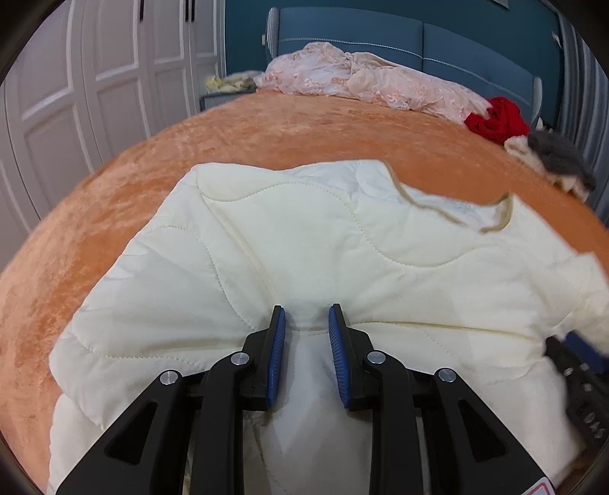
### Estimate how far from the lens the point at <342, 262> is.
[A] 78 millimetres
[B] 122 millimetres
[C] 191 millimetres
B

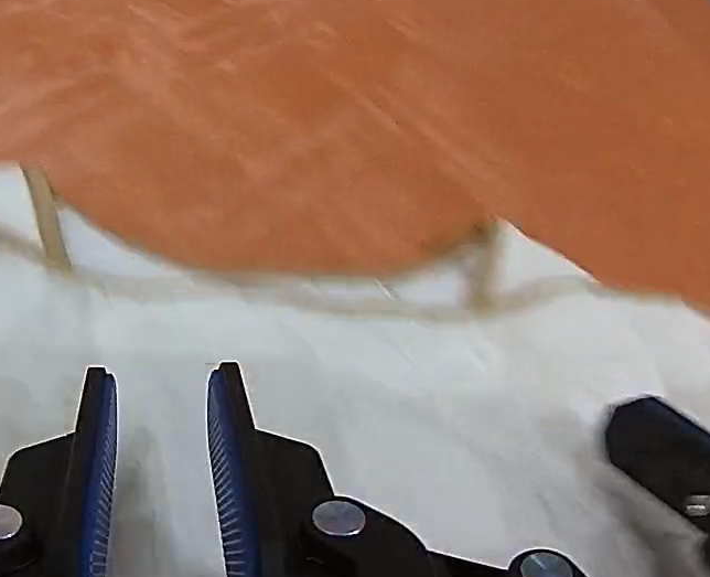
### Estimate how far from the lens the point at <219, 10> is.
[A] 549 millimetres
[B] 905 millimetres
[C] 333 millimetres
C

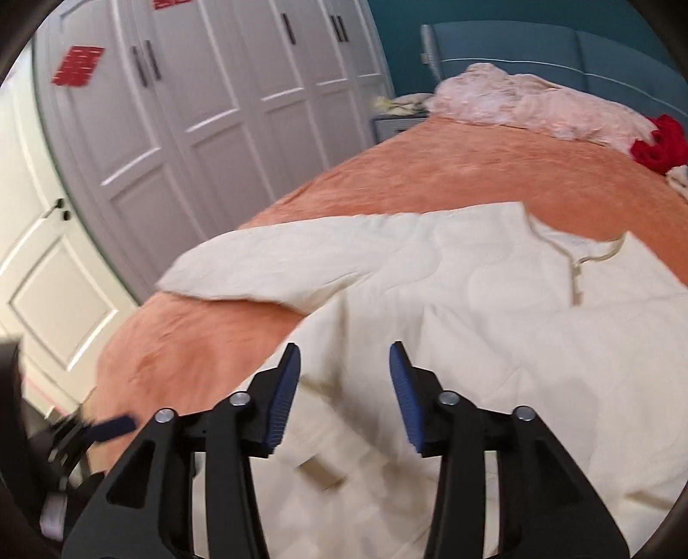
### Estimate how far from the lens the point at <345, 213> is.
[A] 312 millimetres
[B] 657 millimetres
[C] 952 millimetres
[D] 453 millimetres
D

